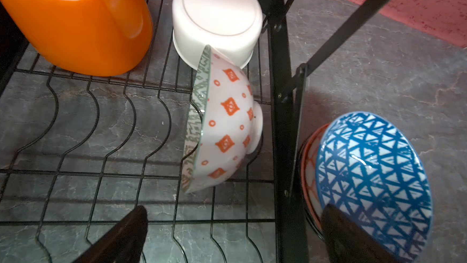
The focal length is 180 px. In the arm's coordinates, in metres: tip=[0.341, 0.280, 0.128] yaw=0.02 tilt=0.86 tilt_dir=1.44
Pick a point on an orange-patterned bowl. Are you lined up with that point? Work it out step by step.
Orange-patterned bowl: pixel (307, 172)
Where the gripper would land if lowered straight down: (212, 203)
Offset right in the picture ~ 0.074 m
Offset up in the picture ~ 0.025 m
Picture right, in the arm's axes = (cos(yaw), sin(yaw)) = (cos(0.02), sin(0.02)) = (1.000, 0.020)
Picture up, in the arm's axes = (-sin(yaw), cos(yaw)) = (-0.020, 1.000)
Move = offset right * picture right + offset up * picture up = 0.074 * (1.000, 0.020) + 0.025 * (-0.020, 1.000) = (0.073, 0.026) m
Target = tip + move = (0.341, 0.280) + (0.073, 0.026) = (0.414, 0.306) m
Length of the move = sqrt(0.073**2 + 0.026**2) = 0.077 m
Lined up (within 0.02 m)? 0.077 >= 0.02, so no
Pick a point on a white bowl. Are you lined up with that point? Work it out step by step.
White bowl: pixel (216, 12)
Where the gripper would land if lowered straight down: (212, 203)
Offset right in the picture ~ -0.007 m (measured parallel to the ground, though from here the point appears right of the landing spot)
Offset up in the picture ~ 0.175 m
Picture right, in the arm's axes = (cos(yaw), sin(yaw)) = (cos(0.02), sin(0.02)) = (1.000, 0.020)
Picture up, in the arm's axes = (-sin(yaw), cos(yaw)) = (-0.020, 1.000)
Move = offset right * picture right + offset up * picture up = -0.007 * (1.000, 0.020) + 0.175 * (-0.020, 1.000) = (-0.010, 0.175) m
Target = tip + move = (0.341, 0.280) + (-0.010, 0.175) = (0.331, 0.455) m
Length of the move = sqrt((-0.010)**2 + 0.175**2) = 0.175 m
Lined up (within 0.02 m)? 0.175 >= 0.02, so no
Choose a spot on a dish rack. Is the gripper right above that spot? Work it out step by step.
Dish rack: pixel (60, 192)
Where the gripper would land if lowered straight down: (212, 203)
Offset right in the picture ~ -0.148 m
Offset up in the picture ~ 0.012 m
Picture right, in the arm's axes = (cos(yaw), sin(yaw)) = (cos(0.02), sin(0.02)) = (1.000, 0.020)
Picture up, in the arm's axes = (-sin(yaw), cos(yaw)) = (-0.020, 1.000)
Move = offset right * picture right + offset up * picture up = -0.148 * (1.000, 0.020) + 0.012 * (-0.020, 1.000) = (-0.148, 0.009) m
Target = tip + move = (0.341, 0.280) + (-0.148, 0.009) = (0.193, 0.289) m
Length of the move = sqrt((-0.148)**2 + 0.009**2) = 0.148 m
Lined up (within 0.02 m)? 0.148 >= 0.02, so no
